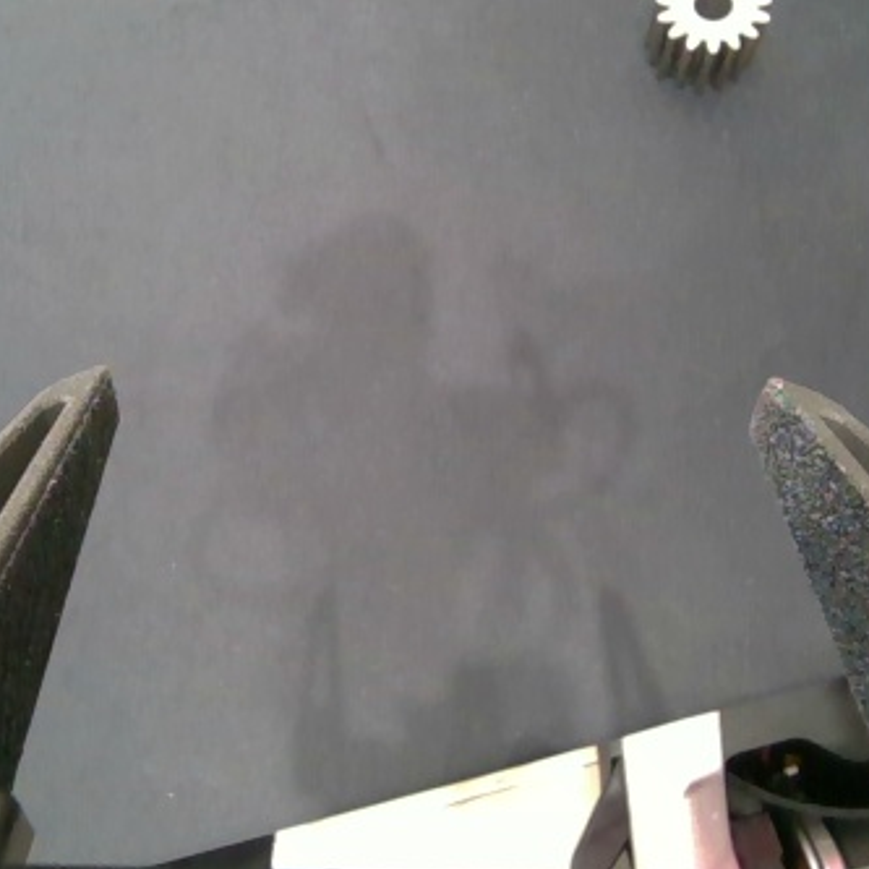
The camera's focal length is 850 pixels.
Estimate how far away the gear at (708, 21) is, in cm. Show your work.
Actual size ~ 3.8 cm
Opposite edges: (659, 9), (757, 33)
Apparent size = sqrt((757 - 659)**2 + (33 - 9)**2) = 101 px
Distance = focal length * actual size / apparent size = 850 * 3.8 / 101 = 32.0 cm
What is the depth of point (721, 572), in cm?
30.4
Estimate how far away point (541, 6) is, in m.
0.362
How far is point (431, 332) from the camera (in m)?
0.336
